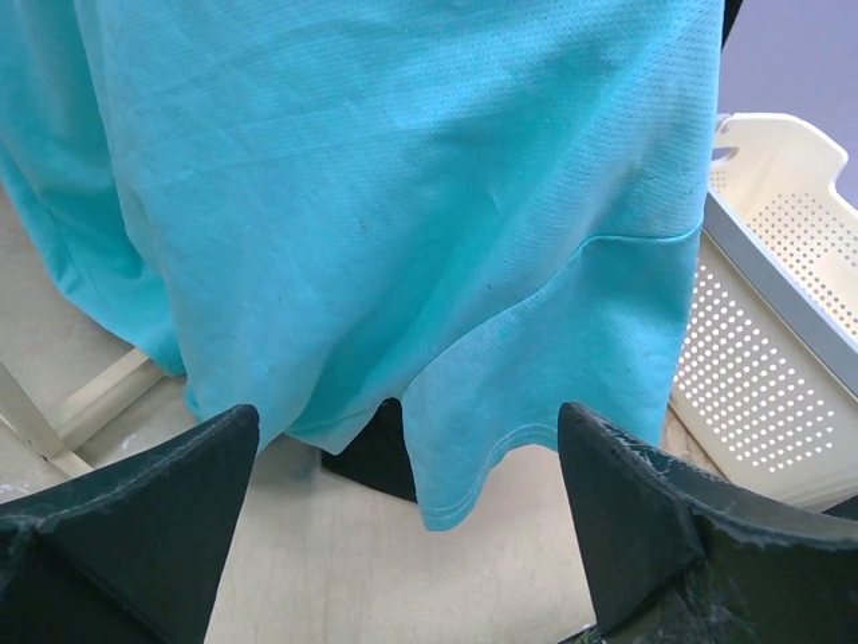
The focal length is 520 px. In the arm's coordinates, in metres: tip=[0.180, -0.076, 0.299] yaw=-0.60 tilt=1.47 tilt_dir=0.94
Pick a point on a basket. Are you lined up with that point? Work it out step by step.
Basket: pixel (767, 376)
Where the gripper would land if lowered vertically: (317, 592)
Error right in the image: about 0.347 m
Error up in the image: about 0.157 m
Image right, in the arm's axes = (cos(yaw), sin(yaw)) = (cos(-0.60), sin(-0.60)) = (0.825, -0.565)
Image up, in the arm's axes = (-sin(yaw), cos(yaw)) = (0.565, 0.825)
Move = error right * image right + error up * image up = 0.347 * (0.825, -0.565) + 0.157 * (0.565, 0.825) = (0.375, -0.067) m
Target = tip + move = (0.180, -0.076) + (0.375, -0.067) = (0.555, -0.143) m
Length of the move = sqrt(0.375^2 + (-0.067)^2) = 0.381 m
Lined up (within 0.02 m)? 0.381 >= 0.02, so no
